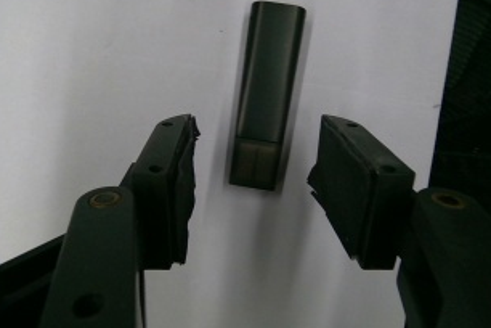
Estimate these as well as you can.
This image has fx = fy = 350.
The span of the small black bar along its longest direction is 6.1 cm.
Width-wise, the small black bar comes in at 1.6 cm.
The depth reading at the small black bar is 11.5 cm.
